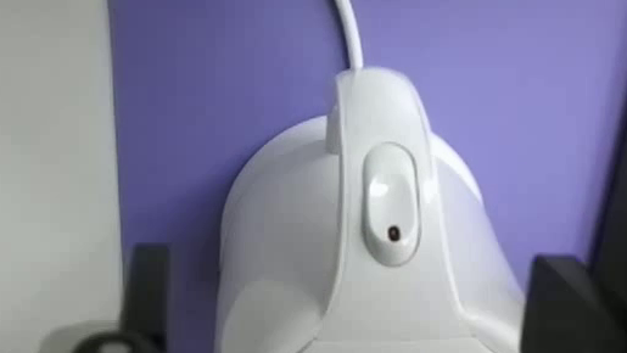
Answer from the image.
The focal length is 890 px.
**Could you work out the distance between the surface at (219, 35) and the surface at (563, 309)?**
30.3 cm

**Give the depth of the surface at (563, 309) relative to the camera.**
15.9 cm

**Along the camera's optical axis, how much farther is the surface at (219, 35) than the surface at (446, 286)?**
14.8 cm

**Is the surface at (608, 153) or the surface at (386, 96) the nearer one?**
The surface at (386, 96)

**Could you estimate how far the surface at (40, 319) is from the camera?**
49.0 cm

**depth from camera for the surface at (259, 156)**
45.0 cm

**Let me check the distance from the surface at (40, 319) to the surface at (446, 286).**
28.6 cm

